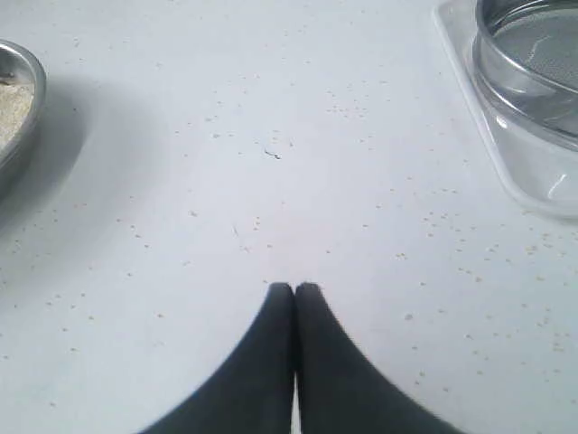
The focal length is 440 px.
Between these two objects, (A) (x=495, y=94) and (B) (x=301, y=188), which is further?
(A) (x=495, y=94)

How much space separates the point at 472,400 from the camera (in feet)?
0.68

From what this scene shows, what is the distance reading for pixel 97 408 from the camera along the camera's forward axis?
217mm

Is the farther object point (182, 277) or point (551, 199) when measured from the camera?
point (551, 199)

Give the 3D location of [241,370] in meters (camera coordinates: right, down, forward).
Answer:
(-0.008, 0.030, 0.077)

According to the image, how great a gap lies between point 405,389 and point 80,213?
22.6 cm

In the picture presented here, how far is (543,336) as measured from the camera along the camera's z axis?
0.23 m

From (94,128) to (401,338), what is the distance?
0.28 m

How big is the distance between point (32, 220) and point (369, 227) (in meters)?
0.22

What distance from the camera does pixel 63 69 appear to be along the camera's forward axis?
0.41m

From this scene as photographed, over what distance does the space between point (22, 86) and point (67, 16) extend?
0.14 meters

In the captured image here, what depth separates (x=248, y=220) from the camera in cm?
28.6

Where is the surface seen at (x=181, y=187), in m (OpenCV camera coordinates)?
(-0.074, -0.006, 0.308)

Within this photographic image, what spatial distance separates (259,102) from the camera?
1.191ft

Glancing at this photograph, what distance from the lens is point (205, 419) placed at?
62 mm

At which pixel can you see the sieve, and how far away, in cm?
(533, 54), 37.2 cm

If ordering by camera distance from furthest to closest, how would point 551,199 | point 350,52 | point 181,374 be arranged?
point 350,52 > point 551,199 > point 181,374

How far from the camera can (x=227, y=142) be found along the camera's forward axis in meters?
0.34
